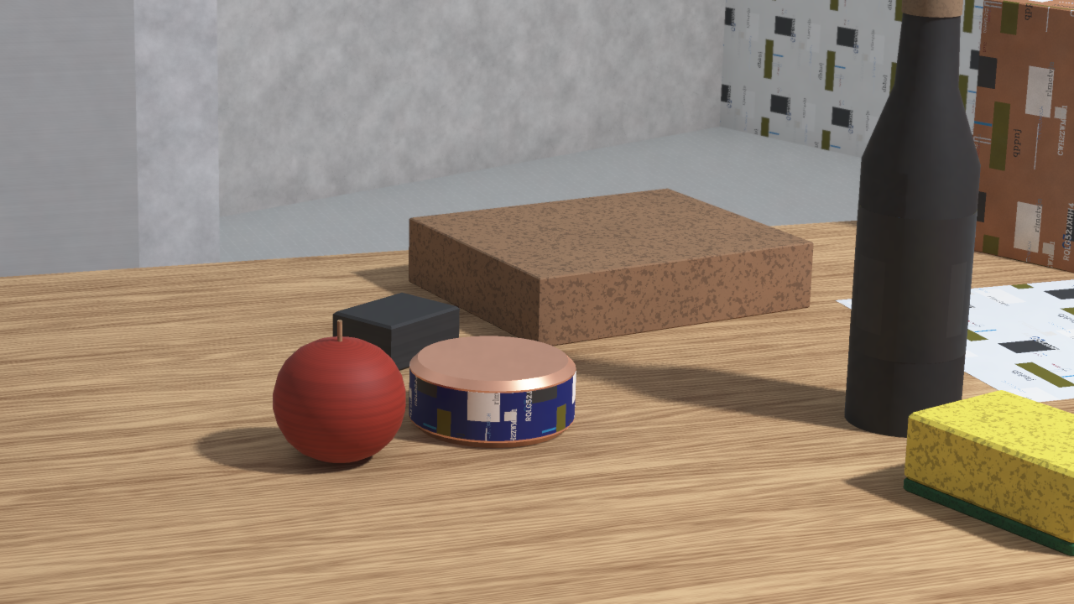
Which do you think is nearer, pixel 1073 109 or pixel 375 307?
pixel 375 307

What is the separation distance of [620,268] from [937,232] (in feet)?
0.77

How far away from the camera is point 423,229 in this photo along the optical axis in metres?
1.43

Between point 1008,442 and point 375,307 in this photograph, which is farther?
point 375,307

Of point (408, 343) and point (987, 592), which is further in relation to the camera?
point (408, 343)

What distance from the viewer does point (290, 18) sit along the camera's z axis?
4.77 metres

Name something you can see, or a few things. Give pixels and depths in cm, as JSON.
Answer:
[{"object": "can", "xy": [492, 391], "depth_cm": 114.9}, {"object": "box", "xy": [608, 265], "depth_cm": 134.5}]

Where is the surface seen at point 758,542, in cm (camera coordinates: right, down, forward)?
(9.9, 10.8, 104.9)

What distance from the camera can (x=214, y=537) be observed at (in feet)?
3.40

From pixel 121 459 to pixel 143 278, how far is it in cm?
33.1

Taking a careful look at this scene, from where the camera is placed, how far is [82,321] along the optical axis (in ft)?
4.44

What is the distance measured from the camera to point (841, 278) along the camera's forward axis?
4.884 ft

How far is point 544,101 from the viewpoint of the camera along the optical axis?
533.0cm

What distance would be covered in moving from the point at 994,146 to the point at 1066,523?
54.3 centimetres

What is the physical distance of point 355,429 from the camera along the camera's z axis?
1106 millimetres

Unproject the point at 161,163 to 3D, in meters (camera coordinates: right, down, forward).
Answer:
(-0.631, -0.233, 3.917)

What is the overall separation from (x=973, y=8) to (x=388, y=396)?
4.24 meters

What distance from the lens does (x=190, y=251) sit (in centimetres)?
397.6
